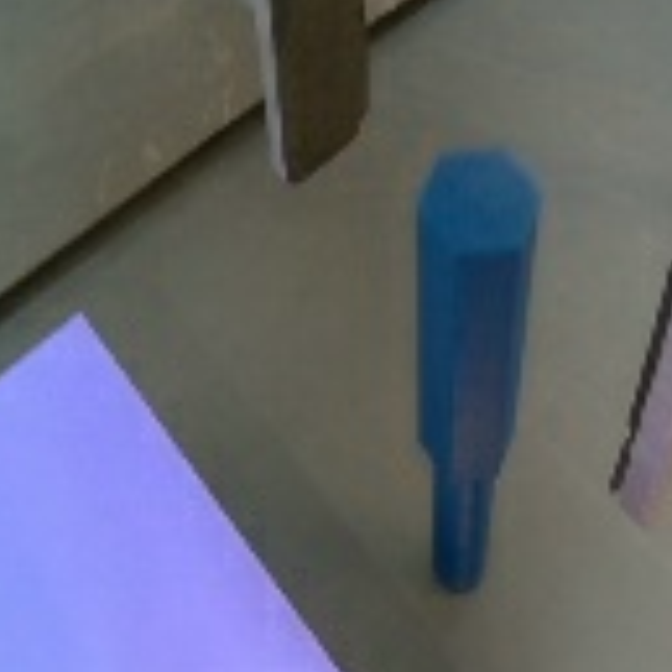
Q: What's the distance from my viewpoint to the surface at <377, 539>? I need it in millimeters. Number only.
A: 229
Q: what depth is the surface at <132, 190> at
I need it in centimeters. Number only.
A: 30.0
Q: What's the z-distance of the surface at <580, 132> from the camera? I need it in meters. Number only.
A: 0.309
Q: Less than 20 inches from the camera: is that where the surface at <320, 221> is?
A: Yes.
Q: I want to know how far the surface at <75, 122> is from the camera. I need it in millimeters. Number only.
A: 292
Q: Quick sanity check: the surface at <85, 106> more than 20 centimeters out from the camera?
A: Yes.
